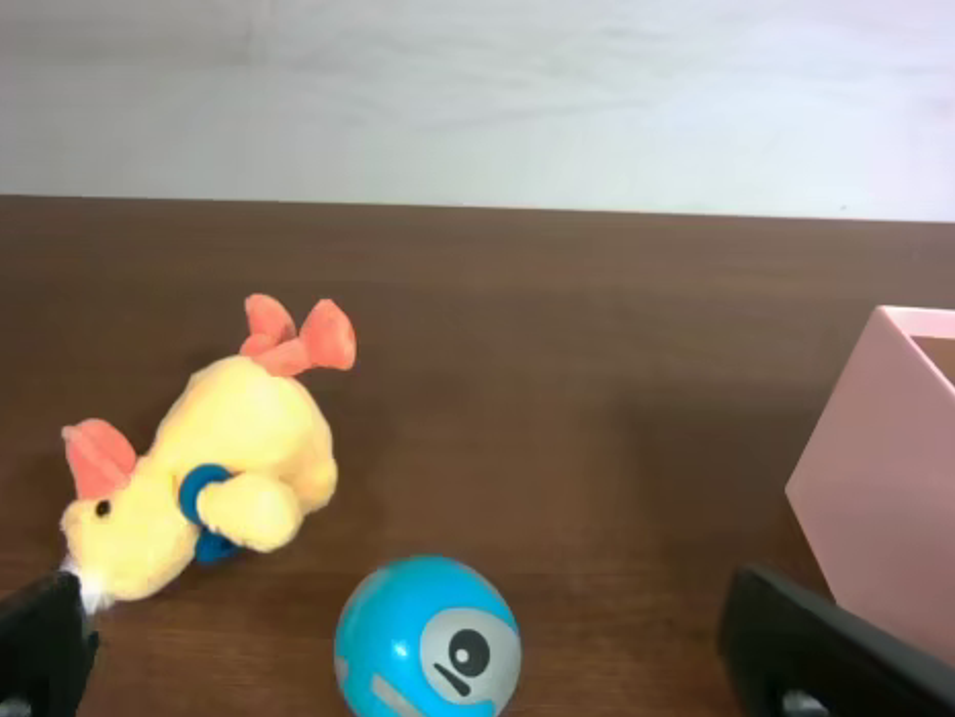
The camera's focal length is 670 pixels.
If the yellow plush duck and the blue ball were swept leftward together in the camera's view, which of the yellow plush duck or the blue ball would be at the back, liable to be bumped from behind?
The blue ball.
If the arm swaps the places of the blue ball and the yellow plush duck, which way does the yellow plush duck travel in the image, left or right?
Right.
